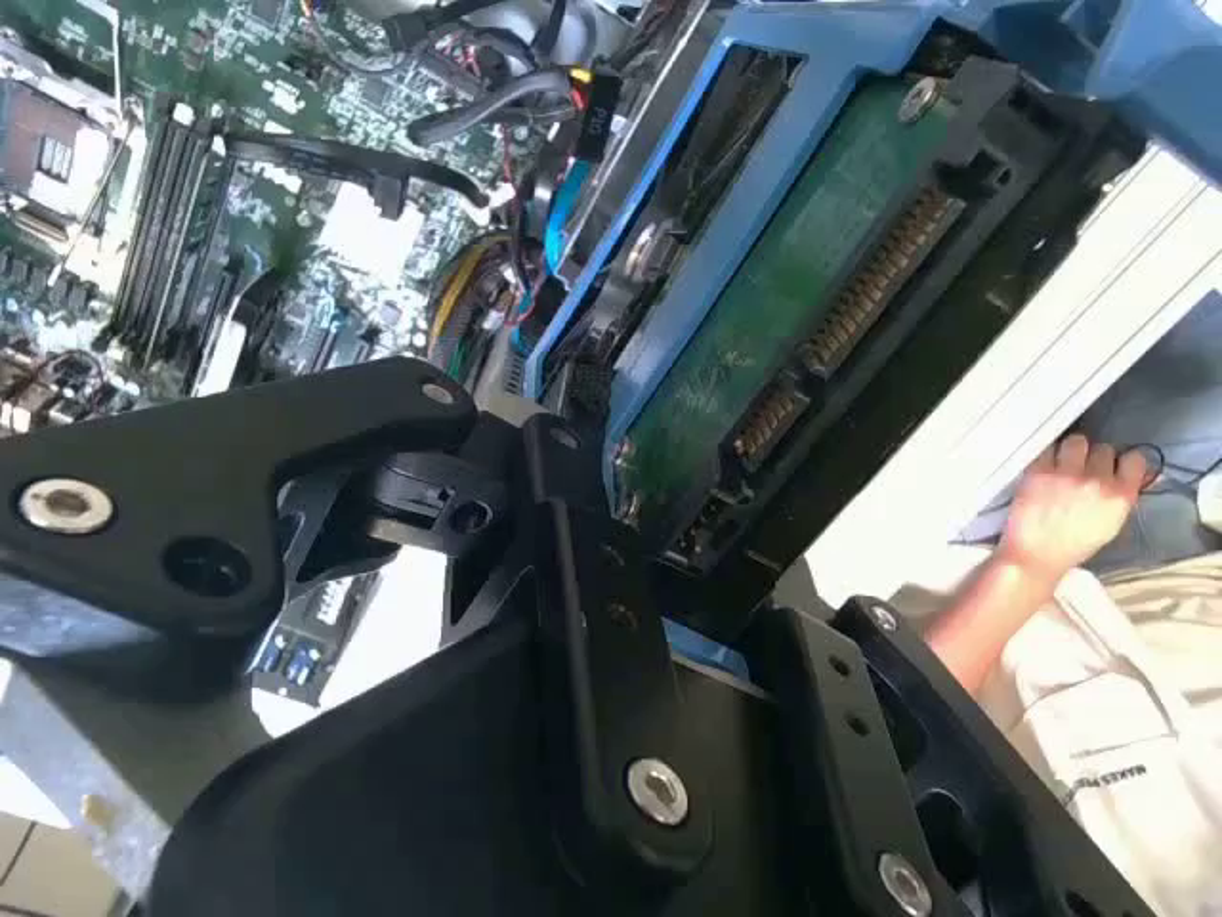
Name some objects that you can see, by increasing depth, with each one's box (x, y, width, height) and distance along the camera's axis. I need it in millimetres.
black cable connector: [573, 71, 49, 91], 187 mm
green computer motherboard: [0, 0, 537, 352], 368 mm

